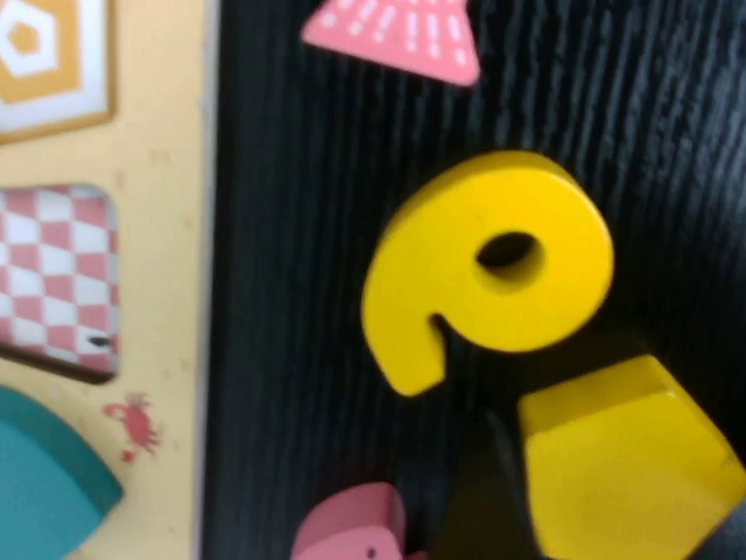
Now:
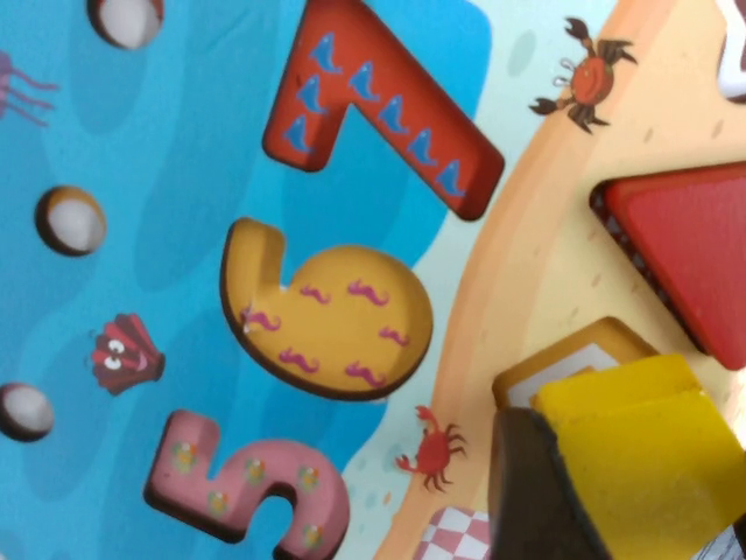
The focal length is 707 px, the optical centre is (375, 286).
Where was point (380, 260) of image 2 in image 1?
out of view
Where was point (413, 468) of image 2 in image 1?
out of view
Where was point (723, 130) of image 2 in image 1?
out of view
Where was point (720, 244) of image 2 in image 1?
out of view
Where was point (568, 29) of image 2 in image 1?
out of view
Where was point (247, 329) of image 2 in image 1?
out of view
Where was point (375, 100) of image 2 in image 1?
out of view
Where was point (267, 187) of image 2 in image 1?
out of view
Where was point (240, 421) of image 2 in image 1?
out of view
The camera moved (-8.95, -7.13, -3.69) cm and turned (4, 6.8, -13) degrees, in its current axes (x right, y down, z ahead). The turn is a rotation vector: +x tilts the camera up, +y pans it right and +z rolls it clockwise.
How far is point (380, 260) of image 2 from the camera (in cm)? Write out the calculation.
Match in image 1: out of view, so can't triangulate
Depth: about 12.1 cm
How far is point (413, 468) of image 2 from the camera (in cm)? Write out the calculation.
Match in image 1: out of view, so can't triangulate
Depth: about 13.1 cm
